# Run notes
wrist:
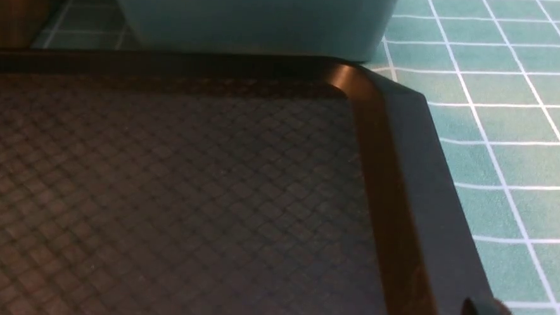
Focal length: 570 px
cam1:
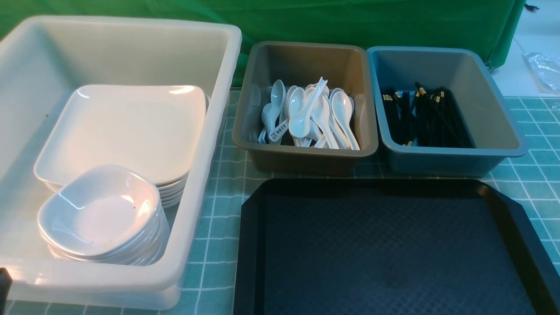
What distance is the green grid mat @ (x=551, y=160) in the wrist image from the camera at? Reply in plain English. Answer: The depth is 33.4 cm.
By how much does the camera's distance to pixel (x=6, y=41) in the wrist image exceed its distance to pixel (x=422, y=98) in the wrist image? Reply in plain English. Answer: About 6.3 cm further away.
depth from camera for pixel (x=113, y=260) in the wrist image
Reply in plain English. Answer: Pixel (x=113, y=260) in the wrist image sits about 27.2 cm away.
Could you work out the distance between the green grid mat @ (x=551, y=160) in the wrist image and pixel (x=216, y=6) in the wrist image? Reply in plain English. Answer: Approximately 22.5 cm.
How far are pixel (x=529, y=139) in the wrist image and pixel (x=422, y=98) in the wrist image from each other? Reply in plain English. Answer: Close to 7.9 cm.
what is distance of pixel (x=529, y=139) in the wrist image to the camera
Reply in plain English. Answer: Around 34.9 cm.
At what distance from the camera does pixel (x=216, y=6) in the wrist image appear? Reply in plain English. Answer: Depth: 36.7 cm.
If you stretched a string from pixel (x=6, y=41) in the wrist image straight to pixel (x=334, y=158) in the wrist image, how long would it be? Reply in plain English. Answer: The distance is about 22.8 cm.
